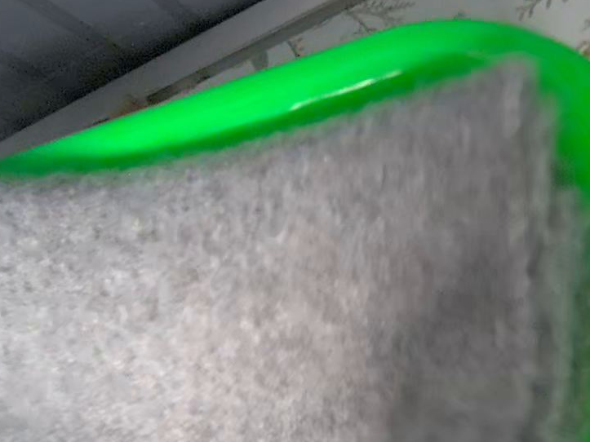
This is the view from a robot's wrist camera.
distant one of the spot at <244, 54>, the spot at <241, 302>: the spot at <244, 54>
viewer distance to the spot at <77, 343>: 6.8 in
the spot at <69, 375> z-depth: 6.9 in
